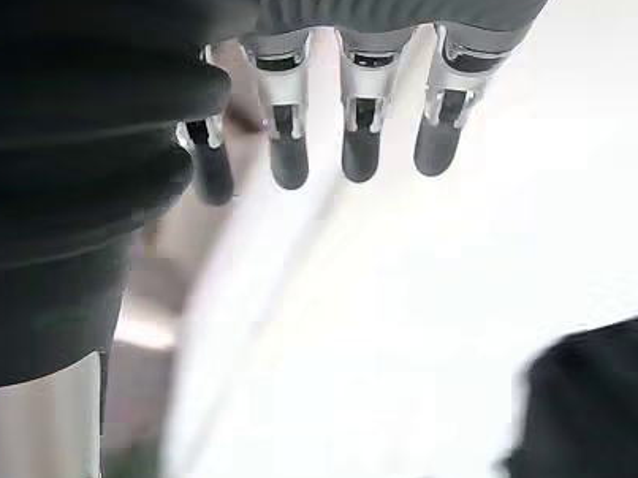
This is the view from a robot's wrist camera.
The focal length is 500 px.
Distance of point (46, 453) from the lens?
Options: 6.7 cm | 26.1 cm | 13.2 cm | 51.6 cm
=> 6.7 cm
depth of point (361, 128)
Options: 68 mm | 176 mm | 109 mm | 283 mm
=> 176 mm
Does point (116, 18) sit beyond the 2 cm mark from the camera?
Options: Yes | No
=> Yes
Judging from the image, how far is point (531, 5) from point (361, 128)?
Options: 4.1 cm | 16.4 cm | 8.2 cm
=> 8.2 cm
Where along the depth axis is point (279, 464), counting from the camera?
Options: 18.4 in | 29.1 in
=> 29.1 in
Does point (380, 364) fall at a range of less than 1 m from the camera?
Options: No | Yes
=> Yes
